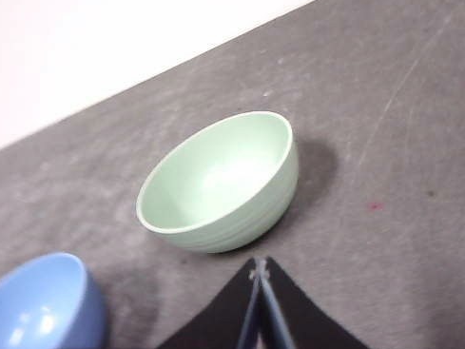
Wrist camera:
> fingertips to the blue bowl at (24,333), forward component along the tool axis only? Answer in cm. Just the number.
17.0
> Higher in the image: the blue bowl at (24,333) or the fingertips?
the fingertips
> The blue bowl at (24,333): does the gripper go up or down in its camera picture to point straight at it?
down
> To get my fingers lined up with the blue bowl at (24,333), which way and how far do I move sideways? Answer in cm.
19.3 to the left
